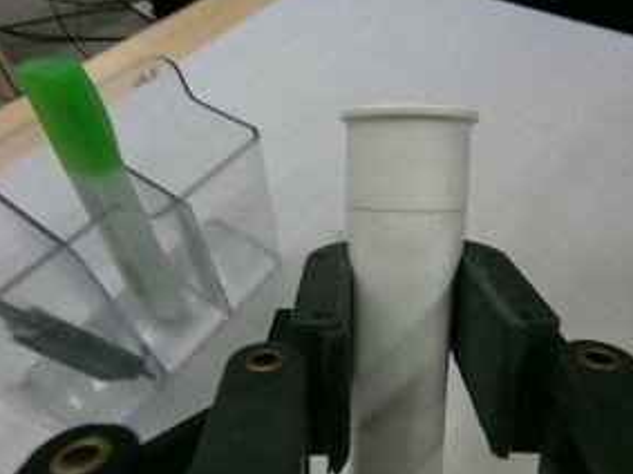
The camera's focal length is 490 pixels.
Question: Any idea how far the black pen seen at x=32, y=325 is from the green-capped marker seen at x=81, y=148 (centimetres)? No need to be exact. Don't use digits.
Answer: seven centimetres

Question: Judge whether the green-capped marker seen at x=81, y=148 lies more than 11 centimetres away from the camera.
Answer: yes

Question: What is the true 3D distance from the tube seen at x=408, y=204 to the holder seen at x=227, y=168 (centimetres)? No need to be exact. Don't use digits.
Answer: thirteen centimetres

